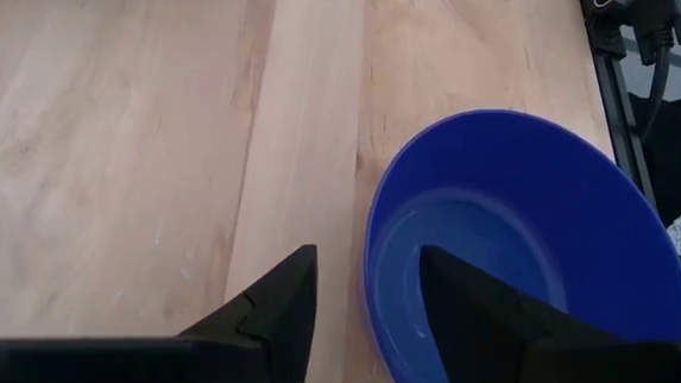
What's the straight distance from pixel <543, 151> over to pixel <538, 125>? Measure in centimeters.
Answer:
It's about 1.3 centimeters.
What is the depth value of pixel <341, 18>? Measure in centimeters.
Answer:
About 21.4 centimeters.
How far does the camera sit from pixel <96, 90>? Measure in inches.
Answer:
Depth: 6.3 inches.
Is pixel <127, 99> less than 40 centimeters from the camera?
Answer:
yes
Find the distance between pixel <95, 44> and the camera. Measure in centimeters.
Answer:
16.7 centimeters.
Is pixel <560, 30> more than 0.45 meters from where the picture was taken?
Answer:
no
